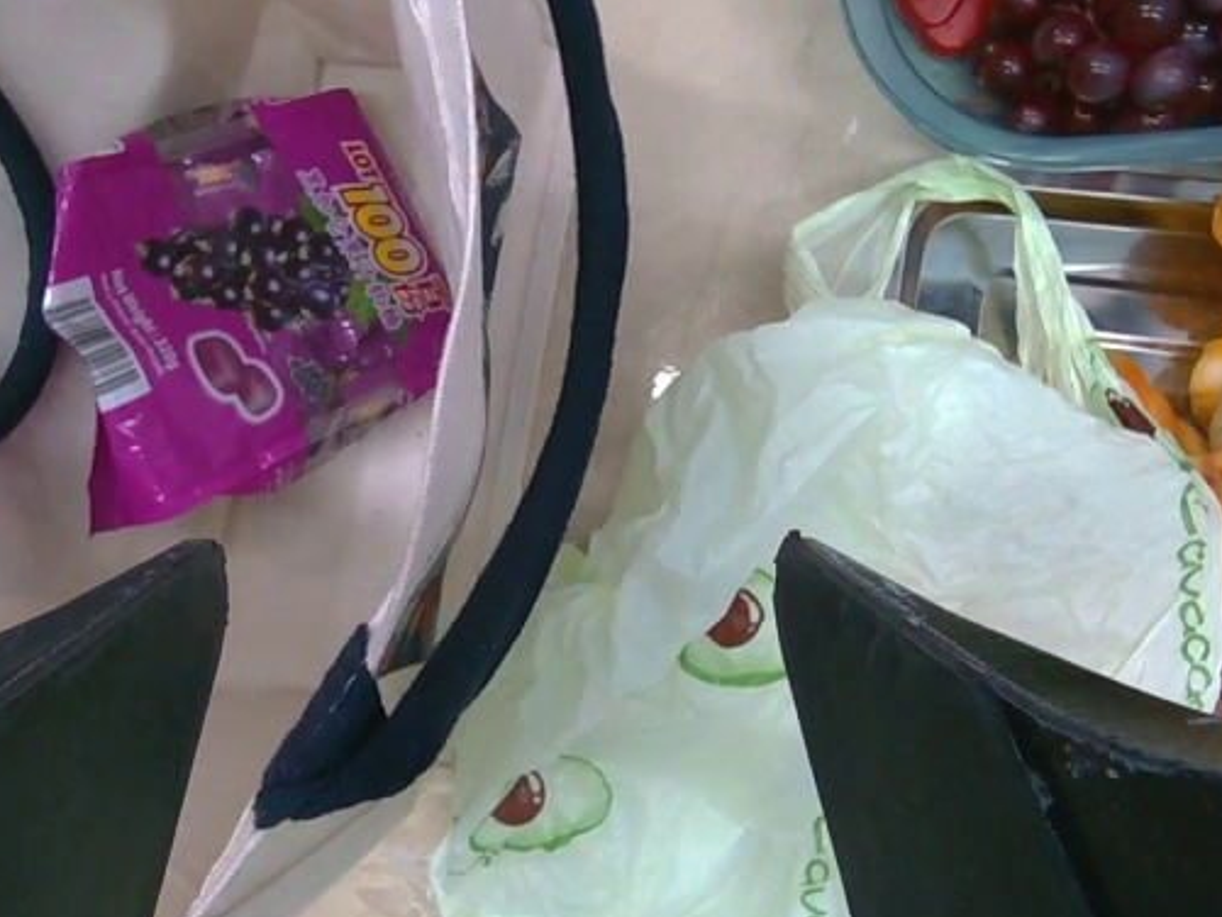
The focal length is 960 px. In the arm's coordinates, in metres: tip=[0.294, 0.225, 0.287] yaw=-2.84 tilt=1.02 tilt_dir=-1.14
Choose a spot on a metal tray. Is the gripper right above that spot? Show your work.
Metal tray: pixel (974, 257)
Where the gripper would land: (603, 564)
Error right in the picture ≈ 0.143 m
Error up in the picture ≈ 0.127 m
Picture right, in the arm's axes = (cos(yaw), sin(yaw)) = (cos(-2.84), sin(-2.84)) = (-0.955, -0.297)
Picture up, in the arm's axes = (-sin(yaw), cos(yaw)) = (0.297, -0.955)
Move = error right × picture right + error up × picture up = 0.143 × (-0.955, -0.297) + 0.127 × (0.297, -0.955) = (-0.099, -0.164) m
New position = tip + move = (0.294, 0.225) + (-0.099, -0.164) = (0.195, 0.061) m
Distance to move = √((-0.099)² + (-0.164)²) = 0.192 m
Lined up (within 0.02 m)? 0.192 ≥ 0.02, so no
